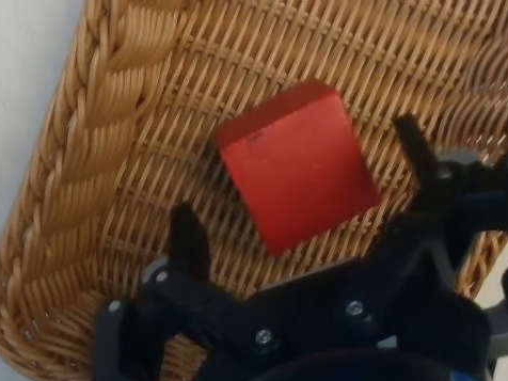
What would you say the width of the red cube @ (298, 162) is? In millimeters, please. Roughly 50 millimeters.
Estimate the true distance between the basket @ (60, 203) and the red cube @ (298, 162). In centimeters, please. Roughly 9.9 centimeters.
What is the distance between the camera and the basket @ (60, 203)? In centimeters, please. Roughly 26.8 centimeters.
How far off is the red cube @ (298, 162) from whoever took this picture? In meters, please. Roughly 0.255 meters.
